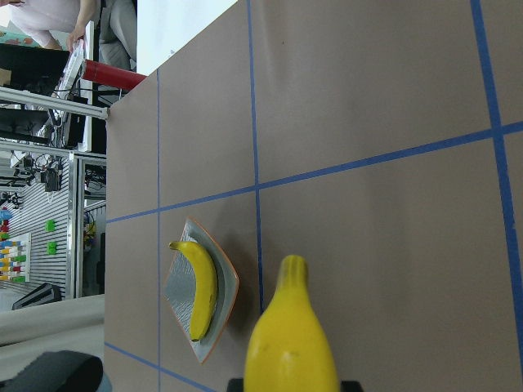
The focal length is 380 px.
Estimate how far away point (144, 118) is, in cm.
111.1
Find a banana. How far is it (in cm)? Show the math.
Pixel: (193, 251)
Edge pixels: (188, 241), (208, 327)
Span in the image = √((208 - 188)² + (327 - 241)²) = 88 px
Physical span ≈ 16.3 cm
Depth = focal length · physical span / span in the image = 380 · 16.3 / 88 = 70.4 cm
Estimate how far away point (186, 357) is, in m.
0.856
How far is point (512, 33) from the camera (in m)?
0.401
